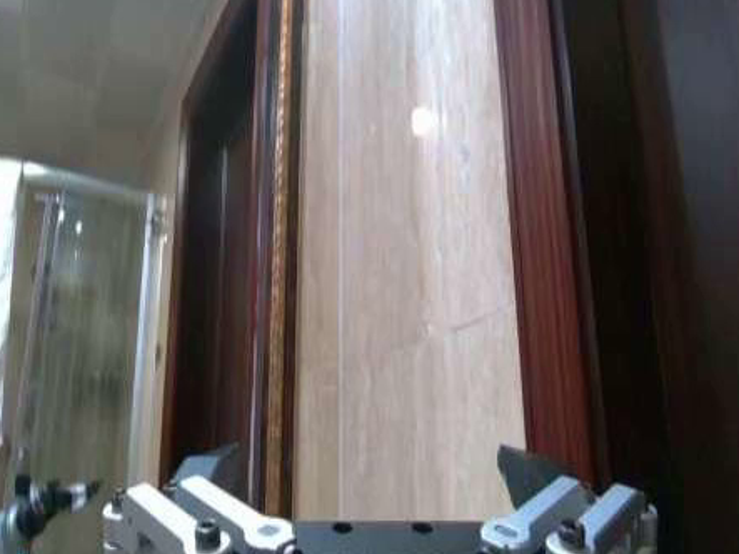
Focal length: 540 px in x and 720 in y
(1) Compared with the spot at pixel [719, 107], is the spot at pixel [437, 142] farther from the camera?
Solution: yes
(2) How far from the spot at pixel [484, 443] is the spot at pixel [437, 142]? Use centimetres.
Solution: 30.8 cm
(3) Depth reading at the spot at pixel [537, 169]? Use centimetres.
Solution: 54.6 cm
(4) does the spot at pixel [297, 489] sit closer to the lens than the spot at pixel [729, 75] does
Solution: no
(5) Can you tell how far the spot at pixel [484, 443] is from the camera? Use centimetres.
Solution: 58.5 cm
